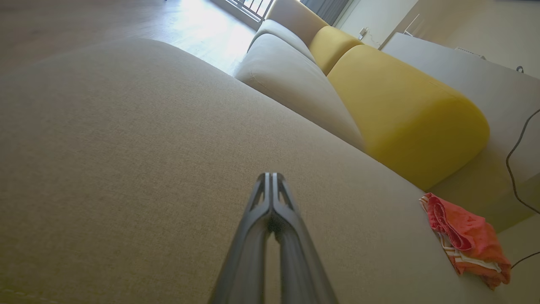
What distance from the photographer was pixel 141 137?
0.212 meters

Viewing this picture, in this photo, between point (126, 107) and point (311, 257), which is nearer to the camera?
point (311, 257)

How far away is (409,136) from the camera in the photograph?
748 mm

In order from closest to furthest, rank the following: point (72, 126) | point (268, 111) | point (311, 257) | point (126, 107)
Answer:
point (311, 257), point (72, 126), point (126, 107), point (268, 111)

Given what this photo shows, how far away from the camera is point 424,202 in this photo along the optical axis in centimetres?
50.7

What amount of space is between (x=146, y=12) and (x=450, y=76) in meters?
1.953

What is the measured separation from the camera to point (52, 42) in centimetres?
76.0

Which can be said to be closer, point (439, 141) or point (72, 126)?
point (72, 126)

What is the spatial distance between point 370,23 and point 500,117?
180.8 centimetres

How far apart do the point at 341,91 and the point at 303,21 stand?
1668 mm

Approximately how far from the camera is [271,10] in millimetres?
2435

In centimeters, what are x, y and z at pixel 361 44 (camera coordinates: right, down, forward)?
(70.2, -89.7, 155.4)

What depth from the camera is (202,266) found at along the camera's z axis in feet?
0.561

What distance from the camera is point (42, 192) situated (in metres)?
0.141

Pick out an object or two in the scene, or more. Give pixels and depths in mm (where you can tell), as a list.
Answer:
- garment (464, 236): 406 mm
- black cable (510, 172)

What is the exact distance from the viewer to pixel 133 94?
25.0 centimetres

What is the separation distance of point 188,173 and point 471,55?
136.9 cm

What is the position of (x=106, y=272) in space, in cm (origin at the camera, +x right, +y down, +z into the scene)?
(-11.5, 7.8, 13.8)
